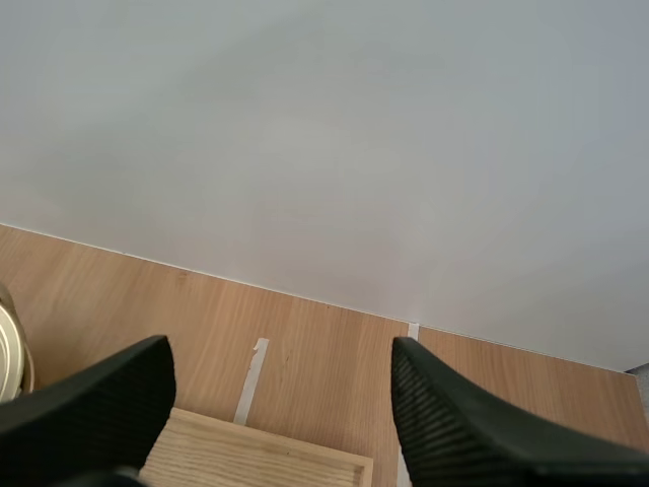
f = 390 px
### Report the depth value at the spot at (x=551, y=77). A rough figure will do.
~20 cm

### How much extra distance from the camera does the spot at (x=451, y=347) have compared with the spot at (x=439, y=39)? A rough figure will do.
~26 cm

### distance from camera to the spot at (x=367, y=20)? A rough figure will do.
~19 cm

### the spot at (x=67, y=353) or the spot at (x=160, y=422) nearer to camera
the spot at (x=160, y=422)

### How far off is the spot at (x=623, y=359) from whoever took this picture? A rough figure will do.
~44 cm

